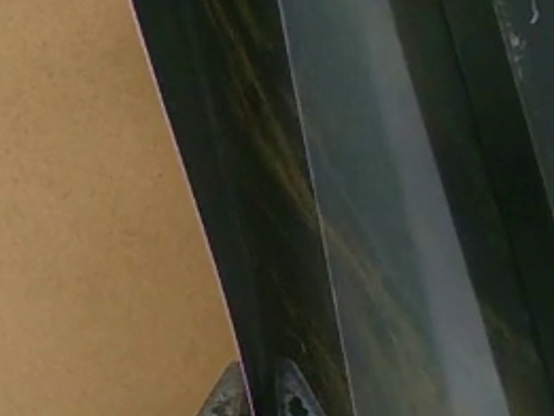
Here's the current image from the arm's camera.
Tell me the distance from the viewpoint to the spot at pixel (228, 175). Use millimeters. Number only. 176
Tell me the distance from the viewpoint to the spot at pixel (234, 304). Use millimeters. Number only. 176
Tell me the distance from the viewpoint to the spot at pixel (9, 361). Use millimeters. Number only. 179
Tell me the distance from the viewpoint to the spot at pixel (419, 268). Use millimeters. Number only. 187
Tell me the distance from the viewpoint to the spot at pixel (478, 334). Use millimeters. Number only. 190
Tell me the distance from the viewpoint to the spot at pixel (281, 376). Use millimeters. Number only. 133
